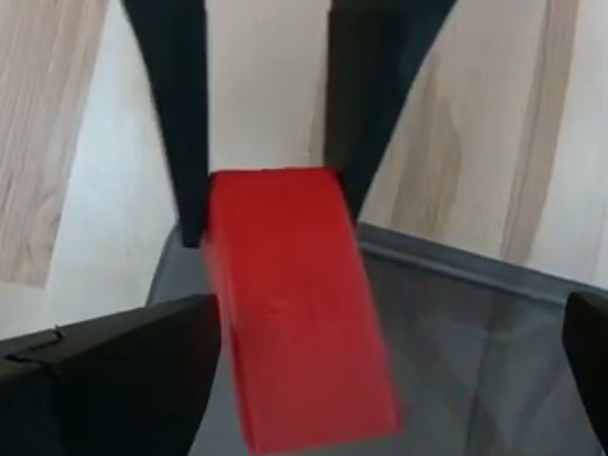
### What distance separates the surface at <12, 327> from the camera, in cm?
24.0 cm.

### What distance separates the surface at <49, 368> from the camera, in cm?
6.4 cm.

### What distance separates the surface at <14, 68> from the camera, in cm?
24.1 cm.

### What distance separates the surface at <501, 432> from the camera, in cm?
25.0 cm.

### What distance separates the surface at <321, 278> from the camera, in cm?
13.1 cm.

### What distance separates the surface at <445, 115> from the camera, in cm?
25.1 cm.

